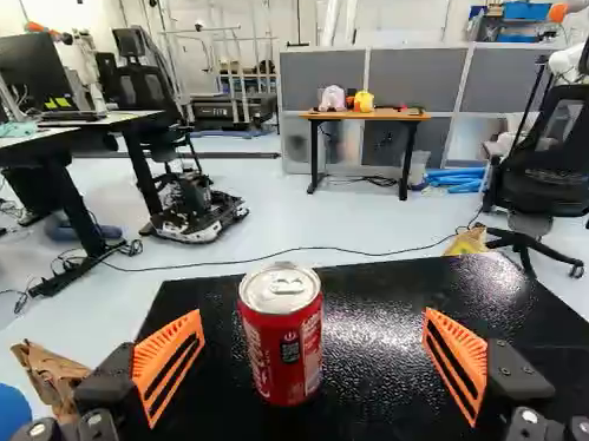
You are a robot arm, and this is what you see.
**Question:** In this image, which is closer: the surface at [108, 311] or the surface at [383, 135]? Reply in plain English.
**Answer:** The surface at [108, 311], I think.

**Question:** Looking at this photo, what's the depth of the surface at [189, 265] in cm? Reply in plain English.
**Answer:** It's roughly 176 cm from the lens.

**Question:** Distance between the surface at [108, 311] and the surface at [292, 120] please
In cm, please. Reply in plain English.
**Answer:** Just about 237 cm.

